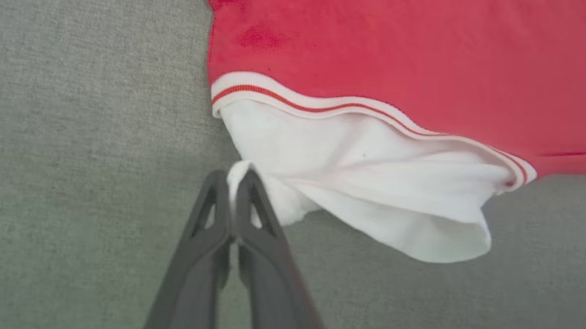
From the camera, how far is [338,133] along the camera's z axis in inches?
6.80

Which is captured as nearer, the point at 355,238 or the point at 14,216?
the point at 14,216

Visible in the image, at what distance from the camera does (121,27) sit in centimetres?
16.6

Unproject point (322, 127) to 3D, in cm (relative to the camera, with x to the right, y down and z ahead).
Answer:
(1.3, -1.7, 17.0)

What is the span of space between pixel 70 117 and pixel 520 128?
0.793 ft

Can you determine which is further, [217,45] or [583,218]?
[583,218]

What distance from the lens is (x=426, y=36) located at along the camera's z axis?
0.206 metres

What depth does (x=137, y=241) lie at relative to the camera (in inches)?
6.23

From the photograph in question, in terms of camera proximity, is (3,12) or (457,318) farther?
(457,318)

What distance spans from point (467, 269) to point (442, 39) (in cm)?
12.7

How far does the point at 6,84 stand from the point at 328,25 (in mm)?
155

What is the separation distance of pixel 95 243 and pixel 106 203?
0.68 inches

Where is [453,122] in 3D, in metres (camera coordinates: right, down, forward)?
(0.084, -0.023, 0.204)

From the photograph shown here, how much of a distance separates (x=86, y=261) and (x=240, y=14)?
0.438 ft

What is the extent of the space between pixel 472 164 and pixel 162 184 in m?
0.148

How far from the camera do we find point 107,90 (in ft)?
0.522

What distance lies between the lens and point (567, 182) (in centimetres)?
25.6

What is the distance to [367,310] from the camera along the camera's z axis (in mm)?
194

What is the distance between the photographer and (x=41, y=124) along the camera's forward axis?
0.147m

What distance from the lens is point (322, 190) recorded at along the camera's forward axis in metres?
0.155

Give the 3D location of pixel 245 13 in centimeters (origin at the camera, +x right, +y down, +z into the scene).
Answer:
(-2.3, -7.4, 17.0)
